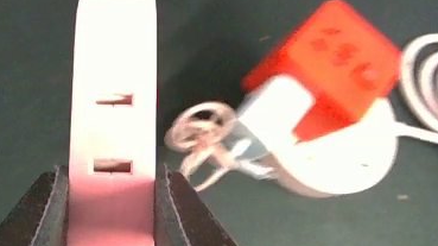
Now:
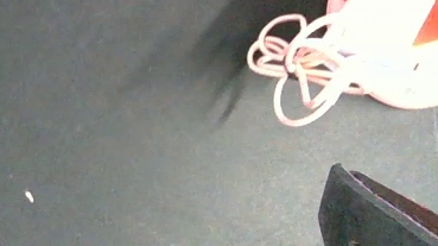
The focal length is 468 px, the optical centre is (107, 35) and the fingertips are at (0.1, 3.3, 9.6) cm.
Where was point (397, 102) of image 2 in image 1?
[298, 189]
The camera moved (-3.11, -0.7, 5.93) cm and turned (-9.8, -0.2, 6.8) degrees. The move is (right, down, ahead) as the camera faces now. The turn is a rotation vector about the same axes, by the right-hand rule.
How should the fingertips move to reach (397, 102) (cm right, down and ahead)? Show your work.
Same point in image 1: (298, 189)
Lens distortion: small
With the camera's turn undone = (298, 189) rotated by (9.8, 0.2, -6.8) degrees = (305, 82)
Shift in x = 305 - 397 = -92 px
Pixels from centre = 305 - 107 = 198 px
Depth = (focal length · move right - pixels from centre · move ahead) / shift = (468 · (-3.11) - 198 · 5.93) / (-92) = (-1455.48 - 1174.14) / (-92) = -2629.62 / (-92) = 28.6 cm
Right of the camera ≈ 17.9 cm
Down from the camera ≈ 4.2 cm
From the fingertips = (right, down, depth) - fingertips = (17.9, 4.2, 28.6) - (0.1, 3.3, 9.6) = (17.8, 0.9, 19.0) cm
Would the fingertips close on that exact spot? no
